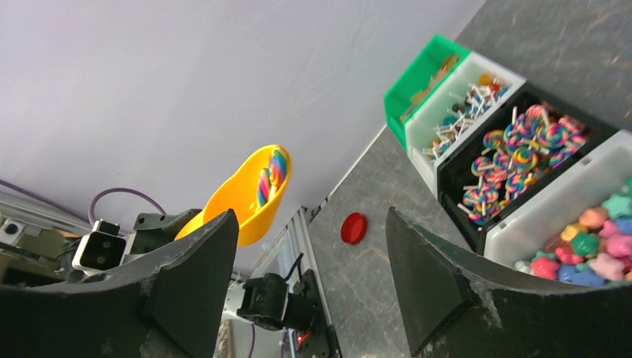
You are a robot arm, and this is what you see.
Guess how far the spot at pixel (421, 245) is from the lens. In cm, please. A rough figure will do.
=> 10 cm
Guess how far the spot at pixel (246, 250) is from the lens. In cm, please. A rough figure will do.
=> 93 cm
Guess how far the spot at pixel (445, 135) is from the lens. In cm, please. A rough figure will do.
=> 50 cm
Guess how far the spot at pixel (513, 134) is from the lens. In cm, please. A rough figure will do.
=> 37 cm
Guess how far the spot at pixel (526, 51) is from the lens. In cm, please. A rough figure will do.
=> 48 cm
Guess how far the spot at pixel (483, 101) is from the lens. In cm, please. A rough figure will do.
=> 45 cm
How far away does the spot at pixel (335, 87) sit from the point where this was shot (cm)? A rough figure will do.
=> 72 cm
